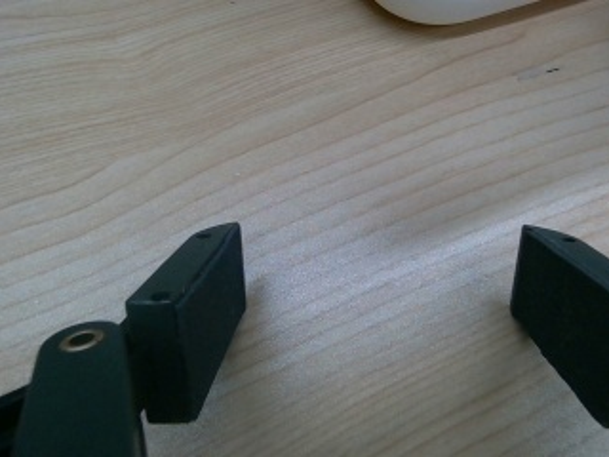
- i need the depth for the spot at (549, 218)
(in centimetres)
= 11.3
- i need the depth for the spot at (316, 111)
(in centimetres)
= 13.9
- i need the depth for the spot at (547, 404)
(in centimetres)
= 9.0
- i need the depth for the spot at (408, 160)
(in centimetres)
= 12.6
